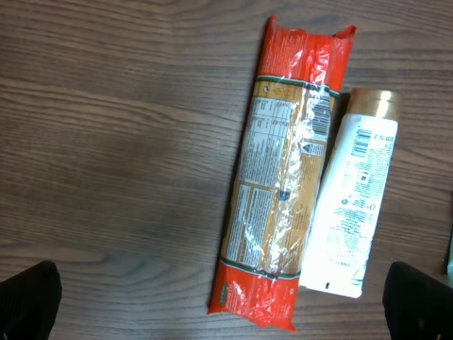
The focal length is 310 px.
Q1. Suppose the left side of the image were blacked out. Would the tube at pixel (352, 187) be hidden?
A1. no

Q2. Suppose the lens faces north horizontally: is the tube more to the east or west of the image centre?
A2. east

